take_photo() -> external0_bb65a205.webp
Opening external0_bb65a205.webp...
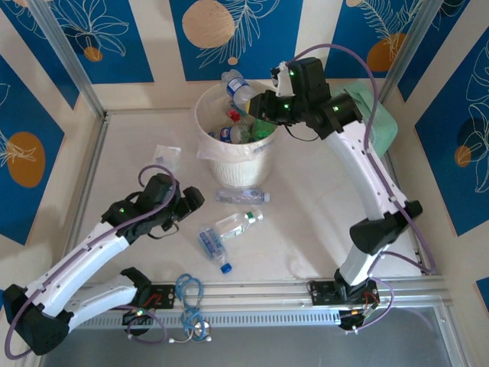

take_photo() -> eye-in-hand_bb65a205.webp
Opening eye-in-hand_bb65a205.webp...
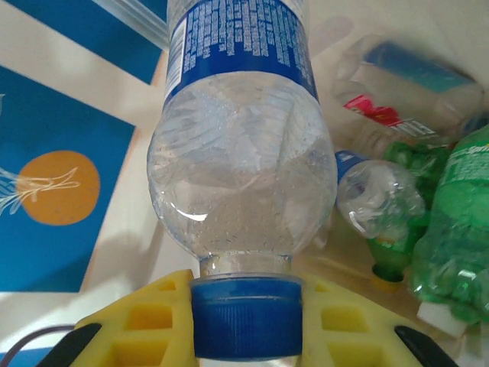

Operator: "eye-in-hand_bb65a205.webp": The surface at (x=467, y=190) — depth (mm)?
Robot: That's 175 millimetres.
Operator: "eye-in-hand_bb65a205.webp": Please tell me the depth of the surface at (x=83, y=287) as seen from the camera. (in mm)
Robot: 694 millimetres or so.
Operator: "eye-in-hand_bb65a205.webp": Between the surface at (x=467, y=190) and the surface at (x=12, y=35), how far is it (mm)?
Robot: About 713 millimetres.
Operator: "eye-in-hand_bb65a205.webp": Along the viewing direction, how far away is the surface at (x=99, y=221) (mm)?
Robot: Approximately 701 millimetres.
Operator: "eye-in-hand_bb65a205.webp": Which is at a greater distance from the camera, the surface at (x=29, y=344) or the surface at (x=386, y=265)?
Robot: Farther: the surface at (x=29, y=344)
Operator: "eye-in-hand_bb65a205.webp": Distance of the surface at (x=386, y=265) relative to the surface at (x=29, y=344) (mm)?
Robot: ~723 millimetres
